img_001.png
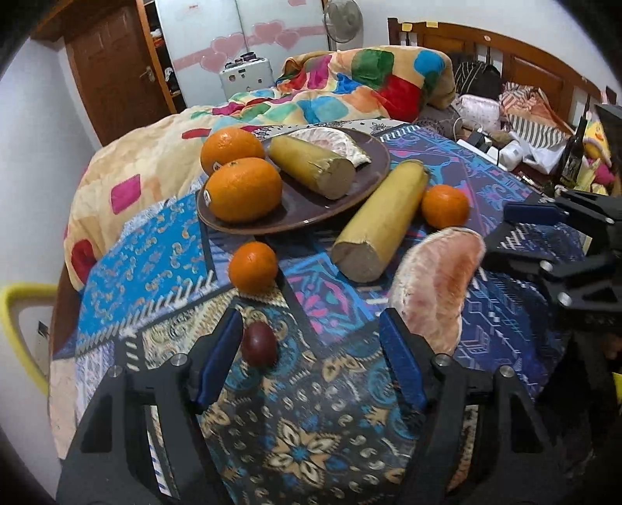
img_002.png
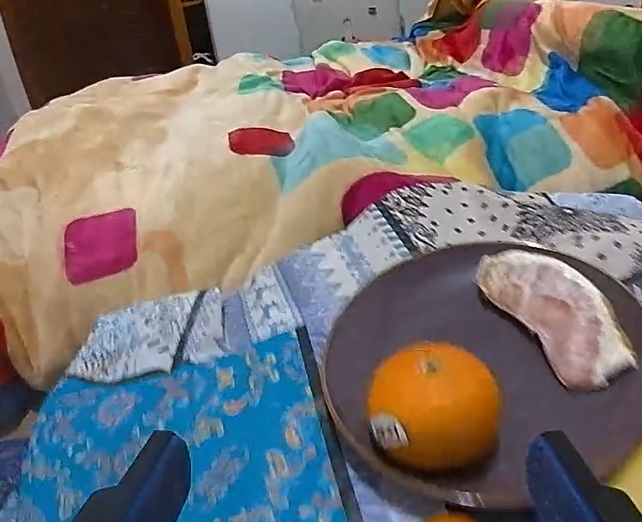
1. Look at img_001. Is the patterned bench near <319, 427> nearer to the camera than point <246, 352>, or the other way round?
patterned bench near <319, 427>
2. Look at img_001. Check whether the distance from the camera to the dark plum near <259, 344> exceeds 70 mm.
yes
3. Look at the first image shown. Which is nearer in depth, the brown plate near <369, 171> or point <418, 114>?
brown plate near <369, 171>
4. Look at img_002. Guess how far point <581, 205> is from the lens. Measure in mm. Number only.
514
